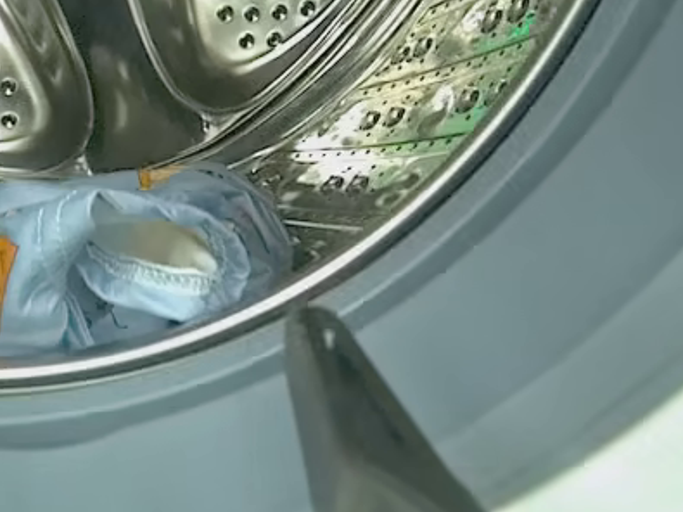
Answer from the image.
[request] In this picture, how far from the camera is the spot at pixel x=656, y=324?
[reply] Approx. 17.0 centimetres.
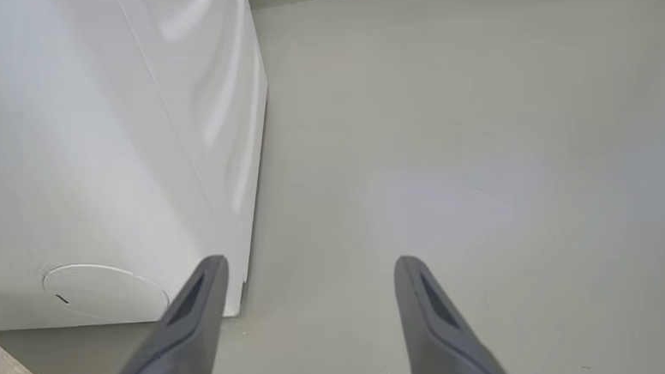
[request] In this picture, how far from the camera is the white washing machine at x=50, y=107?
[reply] Approx. 20.4 centimetres.
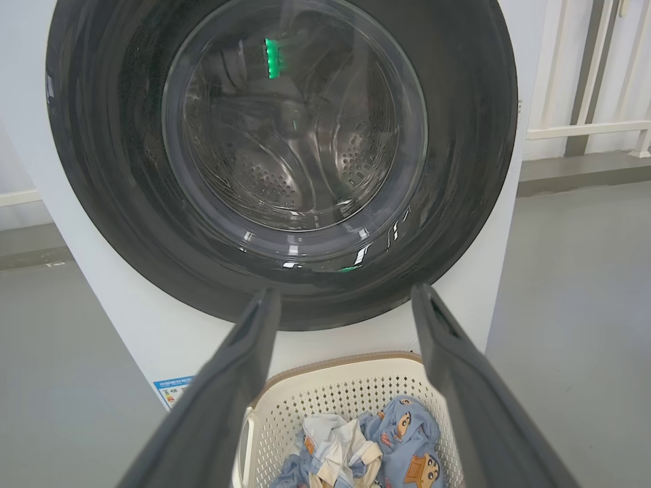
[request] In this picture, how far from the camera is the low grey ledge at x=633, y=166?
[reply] Approx. 126.5 centimetres.
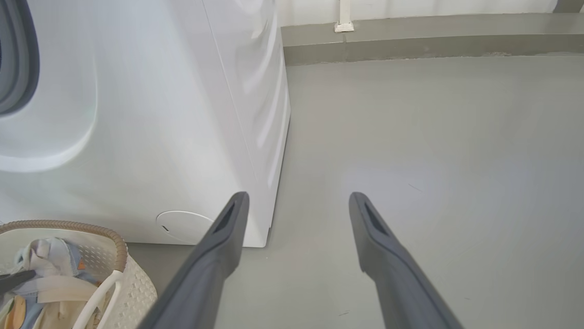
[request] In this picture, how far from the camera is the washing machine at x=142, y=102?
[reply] Approx. 21.7 centimetres.
